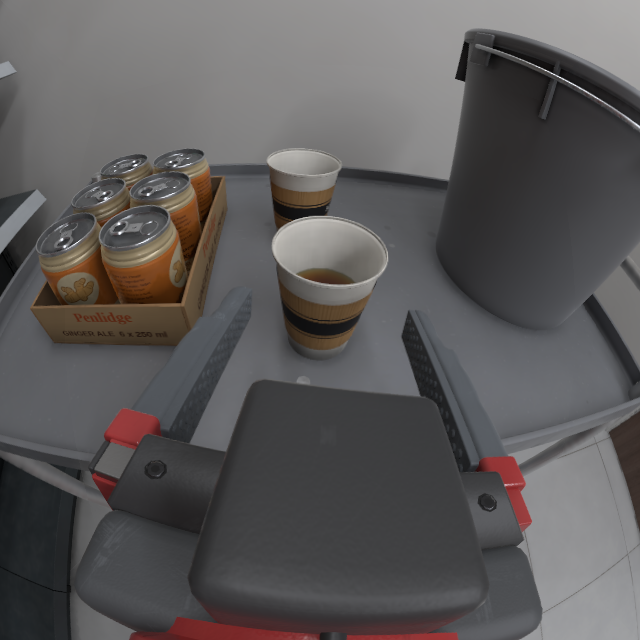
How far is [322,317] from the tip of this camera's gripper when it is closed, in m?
0.043

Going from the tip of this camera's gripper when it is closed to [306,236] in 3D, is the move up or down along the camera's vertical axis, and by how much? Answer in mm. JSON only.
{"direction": "up", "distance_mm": 59}

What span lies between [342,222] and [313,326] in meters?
0.081

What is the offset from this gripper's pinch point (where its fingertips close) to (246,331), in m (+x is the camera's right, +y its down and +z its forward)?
(-0.068, 0.014, 0.107)

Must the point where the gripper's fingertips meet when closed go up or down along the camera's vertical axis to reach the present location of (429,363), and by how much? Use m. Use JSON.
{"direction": "down", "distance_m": 0.021}

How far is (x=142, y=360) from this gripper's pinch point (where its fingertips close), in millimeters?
175

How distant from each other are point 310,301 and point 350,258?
6.6 cm

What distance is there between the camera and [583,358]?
0.963 feet

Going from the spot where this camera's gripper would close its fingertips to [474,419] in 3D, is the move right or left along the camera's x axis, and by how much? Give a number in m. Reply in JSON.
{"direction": "right", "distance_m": 0.044}

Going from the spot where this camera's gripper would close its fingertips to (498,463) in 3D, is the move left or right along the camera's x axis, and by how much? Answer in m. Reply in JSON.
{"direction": "right", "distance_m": 0.044}

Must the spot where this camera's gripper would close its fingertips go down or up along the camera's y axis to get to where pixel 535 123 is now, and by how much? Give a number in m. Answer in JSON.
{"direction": "up", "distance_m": 0.144}

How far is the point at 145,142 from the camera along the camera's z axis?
2.227ft

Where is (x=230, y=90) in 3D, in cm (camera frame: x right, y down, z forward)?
(-21.2, -54.5, 61.8)

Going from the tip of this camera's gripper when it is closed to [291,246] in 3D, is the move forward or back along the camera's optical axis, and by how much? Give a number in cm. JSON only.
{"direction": "forward", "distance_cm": 6.5}

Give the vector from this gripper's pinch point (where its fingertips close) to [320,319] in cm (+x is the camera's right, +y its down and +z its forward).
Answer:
(-0.4, 0.3, 4.5)

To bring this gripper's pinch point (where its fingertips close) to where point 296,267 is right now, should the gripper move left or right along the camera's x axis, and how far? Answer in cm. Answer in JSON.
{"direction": "left", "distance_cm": 2.3}

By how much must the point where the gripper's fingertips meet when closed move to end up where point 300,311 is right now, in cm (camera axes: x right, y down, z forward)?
(-1.7, -0.2, 4.5)

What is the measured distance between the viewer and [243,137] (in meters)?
0.718

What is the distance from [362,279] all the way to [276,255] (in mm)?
75

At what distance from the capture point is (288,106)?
0.668m
